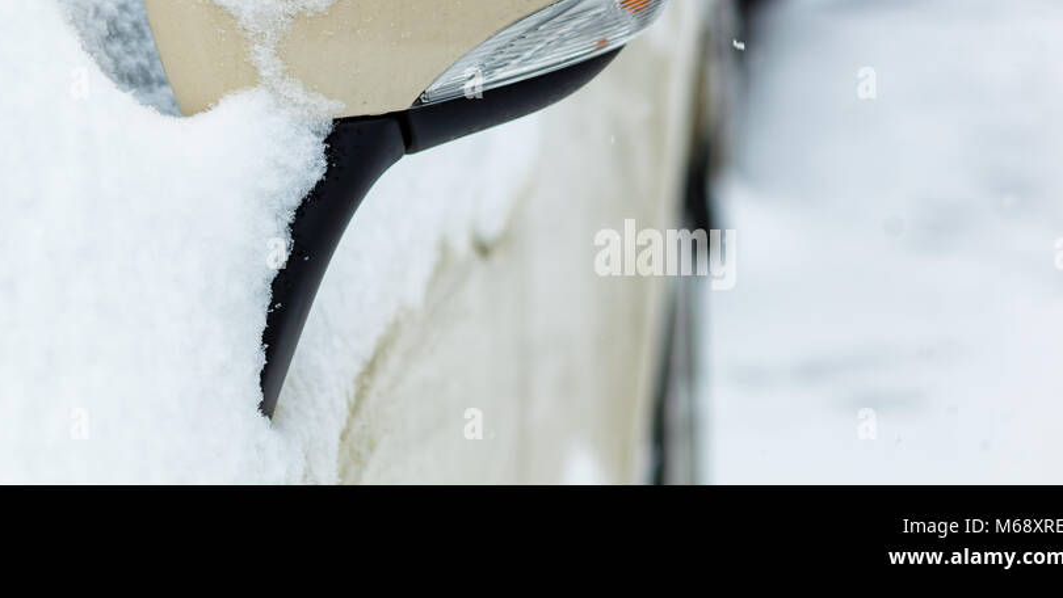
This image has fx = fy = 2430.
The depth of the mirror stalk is 100.1 cm.
